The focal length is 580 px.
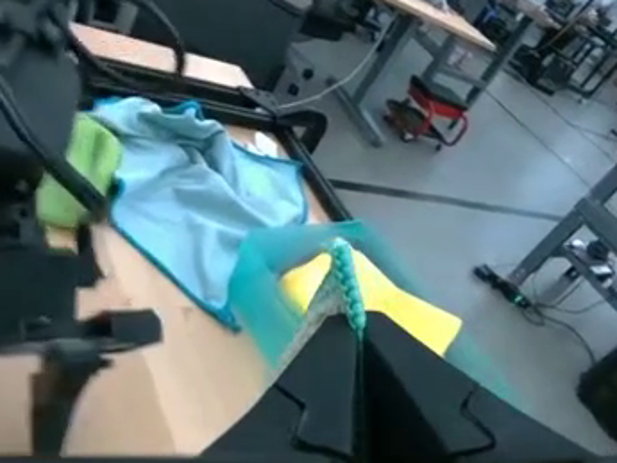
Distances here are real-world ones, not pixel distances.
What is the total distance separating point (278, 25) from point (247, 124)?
1431mm

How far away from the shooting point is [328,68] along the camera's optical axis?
3527 mm

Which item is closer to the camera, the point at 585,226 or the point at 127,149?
the point at 127,149

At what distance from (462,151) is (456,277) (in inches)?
60.78

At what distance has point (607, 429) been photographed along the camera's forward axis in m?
2.324

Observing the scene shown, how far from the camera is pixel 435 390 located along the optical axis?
7.3 cm

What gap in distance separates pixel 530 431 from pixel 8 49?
25.8cm

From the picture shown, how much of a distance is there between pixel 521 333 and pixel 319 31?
1.856 meters

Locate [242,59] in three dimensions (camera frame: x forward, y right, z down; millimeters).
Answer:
(2119, -243, -627)

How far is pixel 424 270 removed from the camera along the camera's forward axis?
2510 mm

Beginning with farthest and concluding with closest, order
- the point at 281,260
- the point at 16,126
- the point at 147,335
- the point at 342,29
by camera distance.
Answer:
1. the point at 342,29
2. the point at 281,260
3. the point at 147,335
4. the point at 16,126

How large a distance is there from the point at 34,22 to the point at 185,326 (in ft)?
0.933

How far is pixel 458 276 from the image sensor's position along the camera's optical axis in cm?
262.4

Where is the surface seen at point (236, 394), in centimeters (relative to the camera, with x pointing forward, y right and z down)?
(45.6, -5.7, 12.9)

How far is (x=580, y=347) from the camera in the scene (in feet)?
8.937

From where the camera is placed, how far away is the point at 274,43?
2.113 metres

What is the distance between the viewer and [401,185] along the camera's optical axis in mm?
3002

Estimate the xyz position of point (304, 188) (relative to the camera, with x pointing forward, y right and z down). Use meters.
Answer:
(0.746, -0.005, -0.055)

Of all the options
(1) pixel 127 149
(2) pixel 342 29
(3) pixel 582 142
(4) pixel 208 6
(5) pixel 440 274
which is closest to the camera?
(1) pixel 127 149

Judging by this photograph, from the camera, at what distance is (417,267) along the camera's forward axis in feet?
8.156

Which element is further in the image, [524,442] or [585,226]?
[585,226]

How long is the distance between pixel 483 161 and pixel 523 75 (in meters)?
1.708
